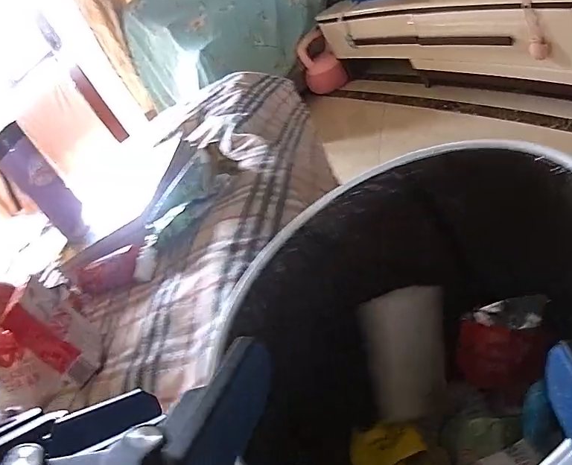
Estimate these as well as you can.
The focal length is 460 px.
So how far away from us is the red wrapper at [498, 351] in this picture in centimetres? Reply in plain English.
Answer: Relative to the camera, the red wrapper at [498, 351] sits at a depth of 25.4 cm.
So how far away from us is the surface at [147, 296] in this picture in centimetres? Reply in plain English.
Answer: Relative to the camera, the surface at [147, 296] sits at a depth of 36.3 cm.
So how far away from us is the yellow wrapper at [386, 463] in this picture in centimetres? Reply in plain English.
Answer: Relative to the camera, the yellow wrapper at [386, 463] sits at a depth of 22.6 cm.
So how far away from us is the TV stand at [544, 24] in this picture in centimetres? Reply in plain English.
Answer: Relative to the camera, the TV stand at [544, 24] sits at a depth of 84.5 cm.
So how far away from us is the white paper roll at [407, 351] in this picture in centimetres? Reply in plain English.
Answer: Relative to the camera, the white paper roll at [407, 351] sits at a depth of 26.6 cm.
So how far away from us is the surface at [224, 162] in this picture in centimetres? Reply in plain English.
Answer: Relative to the camera, the surface at [224, 162] sits at a depth of 42.0 cm.
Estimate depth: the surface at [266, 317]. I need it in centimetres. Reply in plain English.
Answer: The photo places the surface at [266, 317] at a depth of 25.0 cm.
